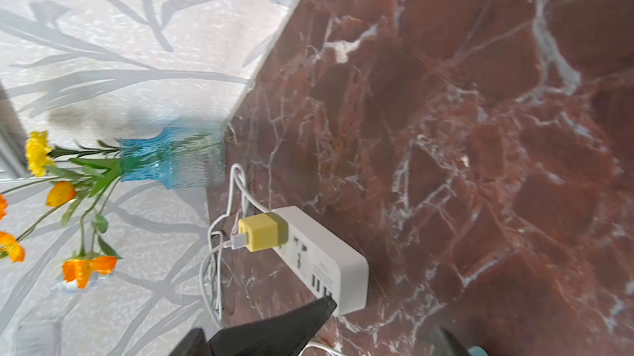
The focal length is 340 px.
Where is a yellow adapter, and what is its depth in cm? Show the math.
Position in the image: (264, 228)
Edges: (246, 235), (287, 225)
Apparent size = sqrt((287 - 246)**2 + (235 - 225)**2) = 42 px
Real size ~ 4.6 cm
Distance = focal length * real size / apparent size = 340 * 4.6 / 42 = 37.2 cm
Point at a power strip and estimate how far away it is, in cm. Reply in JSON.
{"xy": [328, 266], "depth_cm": 31.6}
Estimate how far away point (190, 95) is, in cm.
64.5
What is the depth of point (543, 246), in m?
0.182
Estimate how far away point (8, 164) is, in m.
0.653
